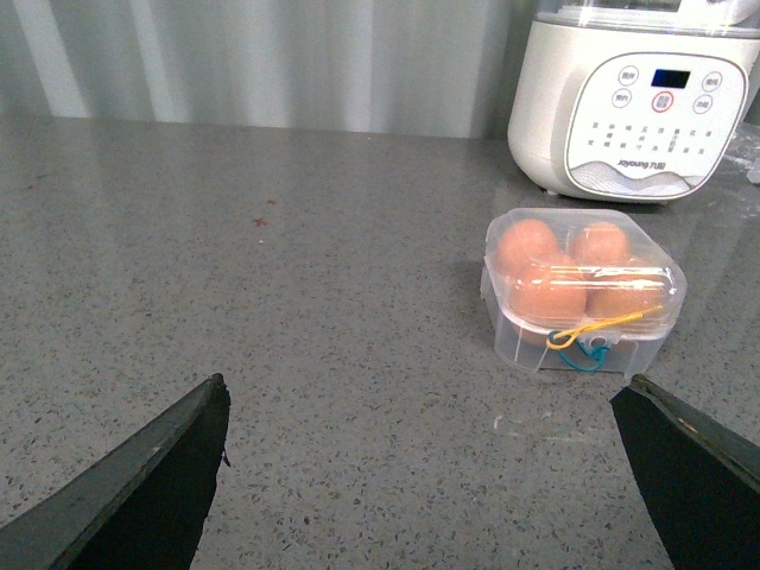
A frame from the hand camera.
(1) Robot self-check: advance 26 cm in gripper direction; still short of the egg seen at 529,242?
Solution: nope
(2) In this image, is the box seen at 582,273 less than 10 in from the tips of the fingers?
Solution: yep
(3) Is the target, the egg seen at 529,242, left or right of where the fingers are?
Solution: right
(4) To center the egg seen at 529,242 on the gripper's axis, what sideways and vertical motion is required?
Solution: right by 8.0 cm, down by 4.6 cm
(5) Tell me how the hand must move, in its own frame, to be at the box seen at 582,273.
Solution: right by 10.1 cm, down by 5.0 cm, forward by 14.9 cm
